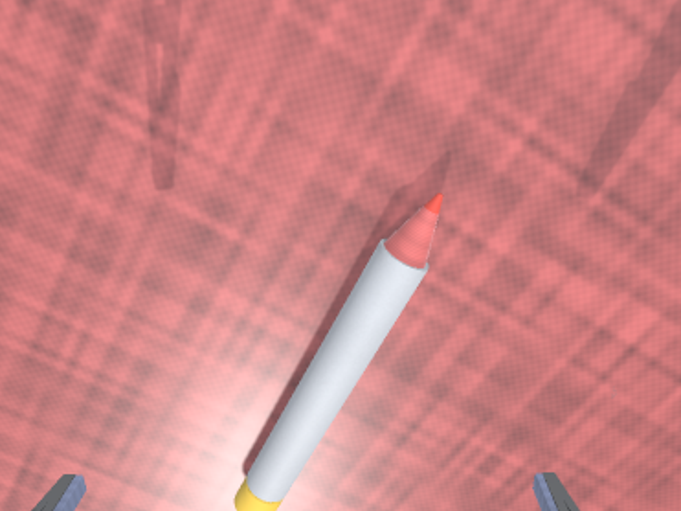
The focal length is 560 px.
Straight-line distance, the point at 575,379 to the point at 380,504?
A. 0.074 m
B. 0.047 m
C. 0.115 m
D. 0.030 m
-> A. 0.074 m
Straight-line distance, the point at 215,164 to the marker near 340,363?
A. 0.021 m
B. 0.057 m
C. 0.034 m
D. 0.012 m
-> B. 0.057 m
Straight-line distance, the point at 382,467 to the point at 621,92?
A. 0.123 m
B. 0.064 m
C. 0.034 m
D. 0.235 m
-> A. 0.123 m
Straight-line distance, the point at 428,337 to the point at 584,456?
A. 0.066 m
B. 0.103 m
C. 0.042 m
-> A. 0.066 m
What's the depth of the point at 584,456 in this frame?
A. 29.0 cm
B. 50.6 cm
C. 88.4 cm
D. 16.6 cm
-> D. 16.6 cm
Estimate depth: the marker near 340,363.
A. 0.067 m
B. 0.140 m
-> B. 0.140 m
